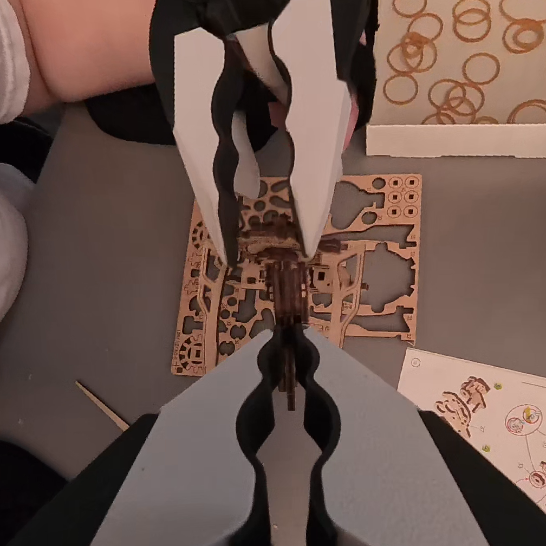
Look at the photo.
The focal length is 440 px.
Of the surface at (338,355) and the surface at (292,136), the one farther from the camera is the surface at (292,136).
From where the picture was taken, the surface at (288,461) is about 29 cm away.
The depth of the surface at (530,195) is 33 cm.
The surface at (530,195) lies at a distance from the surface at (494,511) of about 32 cm.
